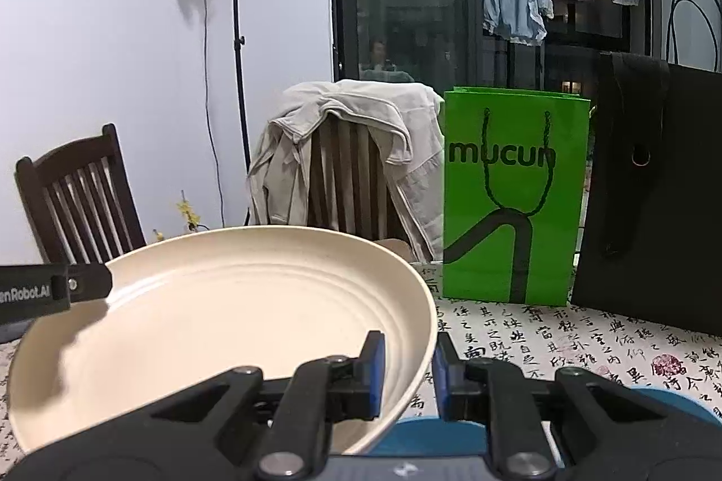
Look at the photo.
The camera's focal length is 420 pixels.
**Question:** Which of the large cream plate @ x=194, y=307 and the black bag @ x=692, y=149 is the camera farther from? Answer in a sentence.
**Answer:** In this photo, of the large cream plate @ x=194, y=307 and the black bag @ x=692, y=149, the more distant one is the black bag.

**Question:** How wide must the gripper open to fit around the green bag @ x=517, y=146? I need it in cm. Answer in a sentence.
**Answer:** The breadth of the green bag @ x=517, y=146 is about 17.3 centimetres.

